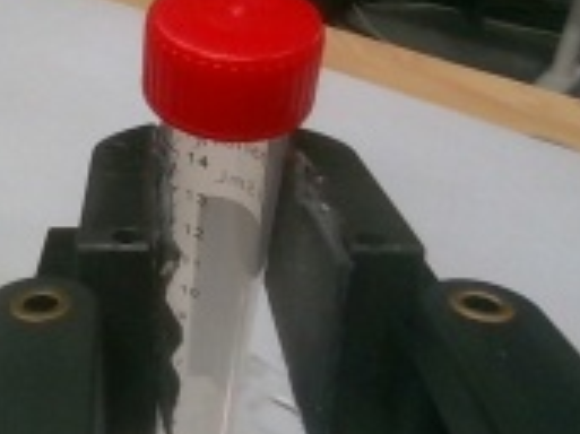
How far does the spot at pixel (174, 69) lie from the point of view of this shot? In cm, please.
6.6
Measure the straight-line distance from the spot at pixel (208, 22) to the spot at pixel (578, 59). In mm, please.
1793
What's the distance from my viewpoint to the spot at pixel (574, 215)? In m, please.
0.389
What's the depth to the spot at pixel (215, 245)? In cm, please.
8.3
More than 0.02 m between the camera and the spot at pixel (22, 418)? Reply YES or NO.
YES.
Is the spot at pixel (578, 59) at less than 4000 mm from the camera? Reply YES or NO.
YES.
